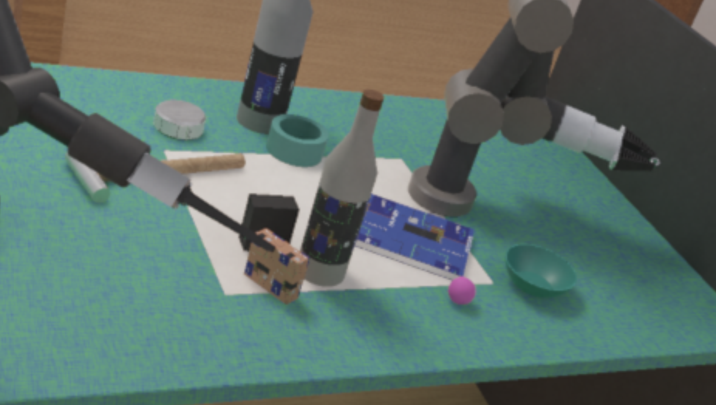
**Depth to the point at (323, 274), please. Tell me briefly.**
Depth: 1.41 m.

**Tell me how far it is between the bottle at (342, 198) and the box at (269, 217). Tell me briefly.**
Just about 0.14 m.

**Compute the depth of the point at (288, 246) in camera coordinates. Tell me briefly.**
About 1.36 m from the camera.

